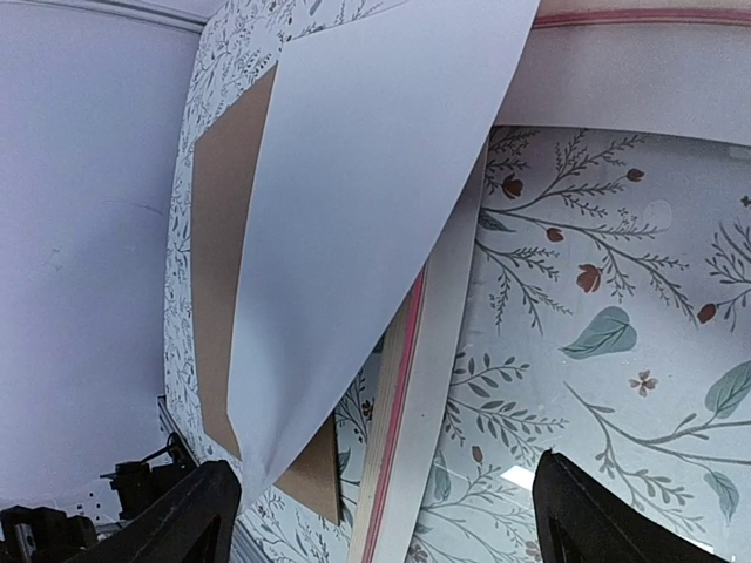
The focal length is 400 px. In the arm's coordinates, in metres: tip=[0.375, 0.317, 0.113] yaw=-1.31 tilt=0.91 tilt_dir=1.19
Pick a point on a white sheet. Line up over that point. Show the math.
White sheet: at (353, 204)
Where the gripper would land: (545, 400)
Error right in the image ≈ -0.122 m
Error up in the image ≈ 0.109 m
Image right, in the arm's axes = (cos(yaw), sin(yaw)) = (cos(-1.31), sin(-1.31)) = (0.258, -0.966)
Image up, in the arm's axes = (-sin(yaw), cos(yaw)) = (0.966, 0.258)
Move = error right × image right + error up × image up = -0.122 × (0.258, -0.966) + 0.109 × (0.966, 0.258) = (0.074, 0.146) m
Goal = tip + move = (0.375, 0.317) + (0.074, 0.146) = (0.449, 0.463) m
Length of the move = √(0.074² + 0.146²) = 0.164 m
Lined up to begin with (within 0.02 m)? 0.164 ≥ 0.02, so no
